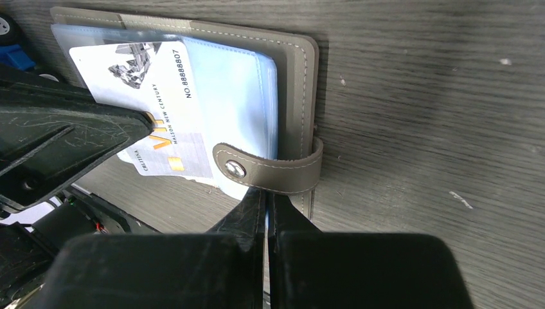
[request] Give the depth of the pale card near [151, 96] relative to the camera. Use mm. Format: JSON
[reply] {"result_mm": 139}
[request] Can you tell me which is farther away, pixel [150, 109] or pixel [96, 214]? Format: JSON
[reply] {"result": "pixel [96, 214]"}
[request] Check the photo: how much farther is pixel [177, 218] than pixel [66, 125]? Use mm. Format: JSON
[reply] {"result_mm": 128}
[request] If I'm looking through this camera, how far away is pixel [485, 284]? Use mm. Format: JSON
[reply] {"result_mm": 119}
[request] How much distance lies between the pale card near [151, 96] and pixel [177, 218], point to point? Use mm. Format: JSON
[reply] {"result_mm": 157}
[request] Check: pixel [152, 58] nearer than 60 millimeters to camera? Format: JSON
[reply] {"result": false}
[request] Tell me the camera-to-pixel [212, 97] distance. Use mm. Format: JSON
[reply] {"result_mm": 128}
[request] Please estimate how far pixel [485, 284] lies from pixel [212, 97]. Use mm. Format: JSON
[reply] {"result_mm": 146}
